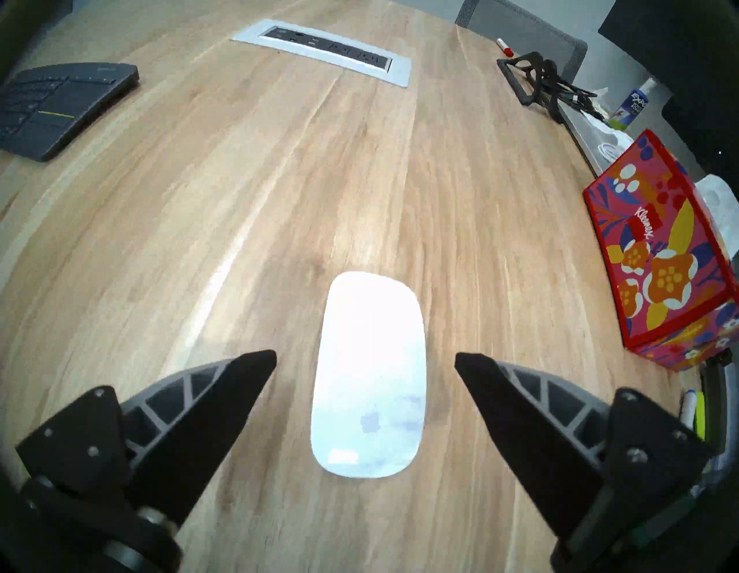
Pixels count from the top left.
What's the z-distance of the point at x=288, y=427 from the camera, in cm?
roughly 13.3 centimeters
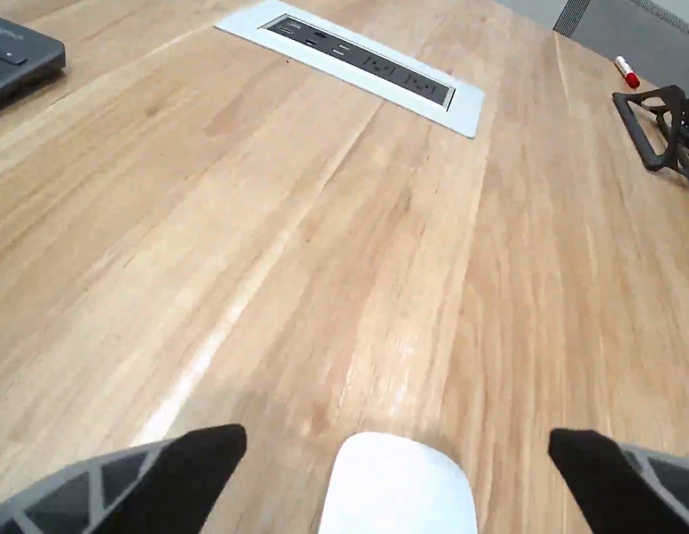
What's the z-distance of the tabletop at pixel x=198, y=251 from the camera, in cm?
roughly 23.8 centimeters
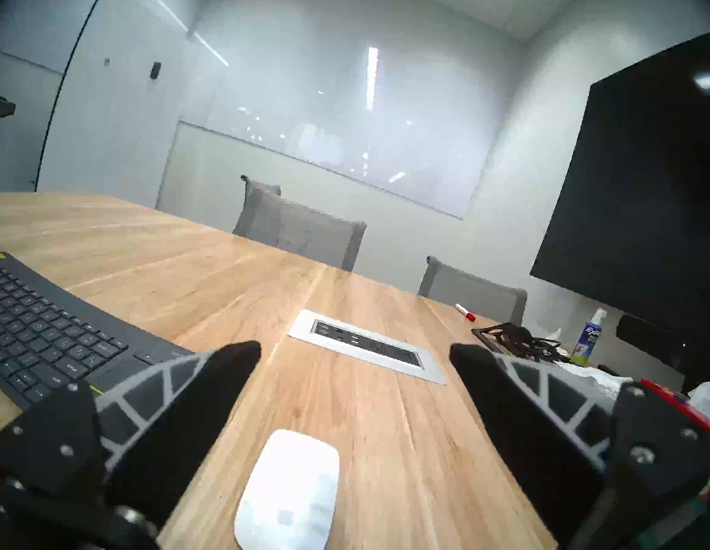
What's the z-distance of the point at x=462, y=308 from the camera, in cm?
roughly 103.2 centimeters
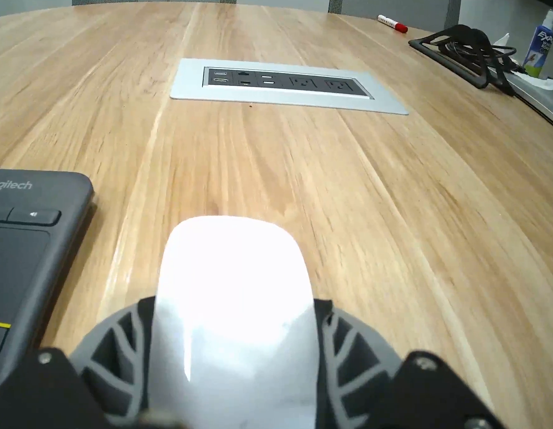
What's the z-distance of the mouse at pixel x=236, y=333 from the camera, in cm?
roughly 10.4 centimeters
